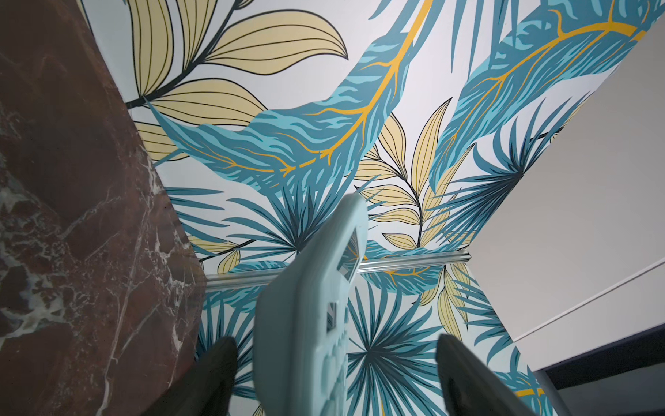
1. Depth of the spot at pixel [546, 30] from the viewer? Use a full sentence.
The camera sees the spot at pixel [546, 30] at a depth of 44.4 cm.
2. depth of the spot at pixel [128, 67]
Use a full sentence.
The spot at pixel [128, 67] is at a depth of 36.2 cm.
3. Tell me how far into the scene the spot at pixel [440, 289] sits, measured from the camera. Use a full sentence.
The distance between the lens and the spot at pixel [440, 289] is 87.6 cm.
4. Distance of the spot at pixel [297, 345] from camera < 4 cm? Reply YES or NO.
NO
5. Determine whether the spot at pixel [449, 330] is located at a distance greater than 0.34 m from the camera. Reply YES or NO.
YES
